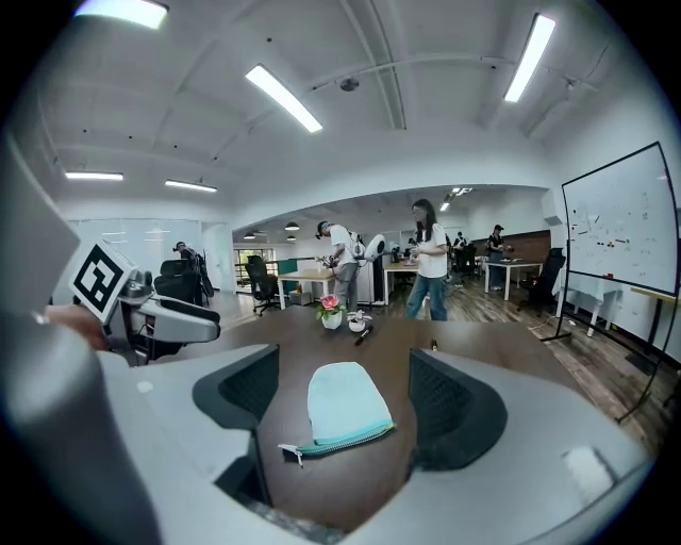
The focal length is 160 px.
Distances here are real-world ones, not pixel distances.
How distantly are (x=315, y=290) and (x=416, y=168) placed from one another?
9.987ft

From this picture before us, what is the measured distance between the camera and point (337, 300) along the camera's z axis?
0.623 meters

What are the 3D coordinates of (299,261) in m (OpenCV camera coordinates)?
(-1.001, -0.199, 3.561)

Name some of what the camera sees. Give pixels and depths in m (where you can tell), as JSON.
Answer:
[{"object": "pouch", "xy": [344, 402], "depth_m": 0.265}, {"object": "zip", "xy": [334, 439]}]

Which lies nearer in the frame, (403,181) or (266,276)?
(403,181)

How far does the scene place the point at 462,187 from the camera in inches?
85.94

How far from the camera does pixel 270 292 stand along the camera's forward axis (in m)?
2.761

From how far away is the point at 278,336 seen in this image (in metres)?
0.586

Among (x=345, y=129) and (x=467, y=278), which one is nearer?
(x=345, y=129)

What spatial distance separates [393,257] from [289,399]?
412.9cm

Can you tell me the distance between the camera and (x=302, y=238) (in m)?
5.363

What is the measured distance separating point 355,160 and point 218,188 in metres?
4.346

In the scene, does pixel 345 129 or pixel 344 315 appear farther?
pixel 345 129

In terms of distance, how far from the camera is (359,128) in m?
2.536

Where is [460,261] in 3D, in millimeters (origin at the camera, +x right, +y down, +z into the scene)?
(3787, -286, 4560)

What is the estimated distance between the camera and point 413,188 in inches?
95.94

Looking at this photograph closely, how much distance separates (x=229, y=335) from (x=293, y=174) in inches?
151.65

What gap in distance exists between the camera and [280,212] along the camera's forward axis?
12.033 feet
